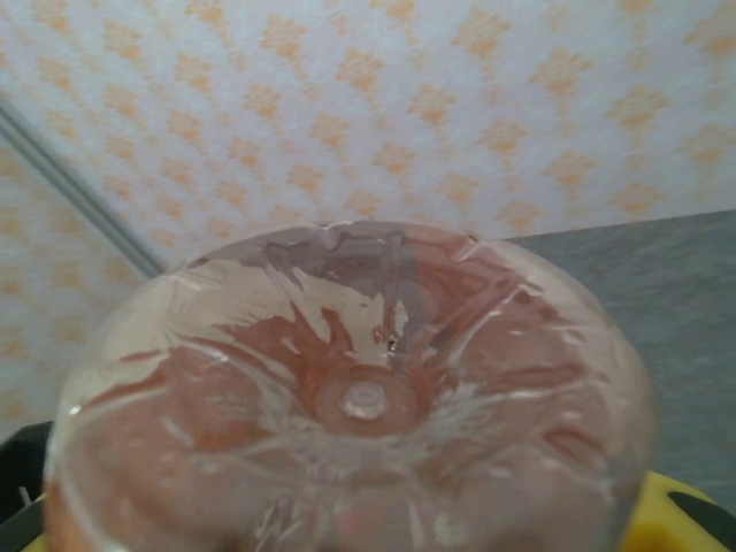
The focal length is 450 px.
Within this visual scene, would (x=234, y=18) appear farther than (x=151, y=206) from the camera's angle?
No

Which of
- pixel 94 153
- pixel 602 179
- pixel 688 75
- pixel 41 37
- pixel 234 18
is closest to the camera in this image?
pixel 688 75

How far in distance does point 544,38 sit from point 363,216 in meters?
0.340

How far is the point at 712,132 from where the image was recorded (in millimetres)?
485

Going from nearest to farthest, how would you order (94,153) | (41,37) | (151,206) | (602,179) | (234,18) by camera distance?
(234,18), (602,179), (41,37), (94,153), (151,206)

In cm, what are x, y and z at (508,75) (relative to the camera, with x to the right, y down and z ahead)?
(15.0, -21.6, 49.1)

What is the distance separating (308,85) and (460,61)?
187 millimetres

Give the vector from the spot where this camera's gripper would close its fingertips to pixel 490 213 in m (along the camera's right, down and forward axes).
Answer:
(0.165, -0.118, 0.539)

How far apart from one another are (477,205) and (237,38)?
372 mm

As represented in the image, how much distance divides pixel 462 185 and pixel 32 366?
72.5 centimetres

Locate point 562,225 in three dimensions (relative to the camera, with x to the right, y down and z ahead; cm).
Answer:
(26.2, -6.4, 61.8)

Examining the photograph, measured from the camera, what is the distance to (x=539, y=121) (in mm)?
520

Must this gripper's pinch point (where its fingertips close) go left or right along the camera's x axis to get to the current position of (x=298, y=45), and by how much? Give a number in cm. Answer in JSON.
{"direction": "left", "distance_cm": 8.7}

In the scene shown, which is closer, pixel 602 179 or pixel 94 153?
pixel 602 179

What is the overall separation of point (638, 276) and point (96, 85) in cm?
76.1

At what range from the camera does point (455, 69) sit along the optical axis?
1.641 ft

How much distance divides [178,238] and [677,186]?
79.5 cm

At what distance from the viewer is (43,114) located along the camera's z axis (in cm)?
69.2

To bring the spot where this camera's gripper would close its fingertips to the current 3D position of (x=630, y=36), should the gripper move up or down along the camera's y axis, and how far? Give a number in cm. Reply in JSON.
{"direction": "up", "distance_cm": 26.7}

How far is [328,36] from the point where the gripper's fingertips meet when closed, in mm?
514

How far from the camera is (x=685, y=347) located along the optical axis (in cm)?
45.1

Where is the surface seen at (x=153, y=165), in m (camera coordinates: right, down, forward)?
(-0.352, -0.172, 0.718)

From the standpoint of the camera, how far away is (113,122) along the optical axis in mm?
672

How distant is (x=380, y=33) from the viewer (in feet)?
1.610

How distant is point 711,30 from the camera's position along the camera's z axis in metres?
0.419

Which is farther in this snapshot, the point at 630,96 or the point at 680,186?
the point at 680,186

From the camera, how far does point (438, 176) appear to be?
23.92 inches
